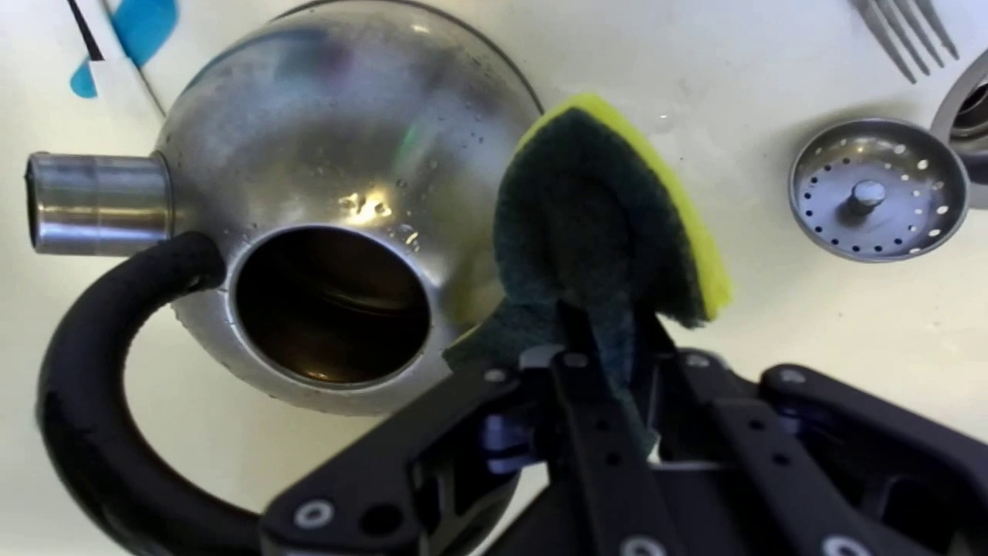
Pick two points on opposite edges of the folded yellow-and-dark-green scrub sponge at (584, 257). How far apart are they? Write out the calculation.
True size ≈ 6.0 cm
Edges: (494, 218), (715, 315)
Apparent size = sqrt((715 - 494)^2 + (315 - 218)^2) = 241 px
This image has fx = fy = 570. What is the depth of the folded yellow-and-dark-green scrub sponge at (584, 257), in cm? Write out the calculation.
Distance from the camera = focal length * true size / apparent size = 570 * 6.0 / 241 = 14.2 cm
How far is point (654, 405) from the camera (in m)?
0.137
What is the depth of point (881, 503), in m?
0.103
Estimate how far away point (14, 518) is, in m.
0.259
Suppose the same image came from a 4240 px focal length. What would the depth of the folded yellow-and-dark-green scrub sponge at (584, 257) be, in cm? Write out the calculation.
Distance from the camera = focal length * true size / apparent size = 4240 * 6.0 / 241 = 105.6 cm
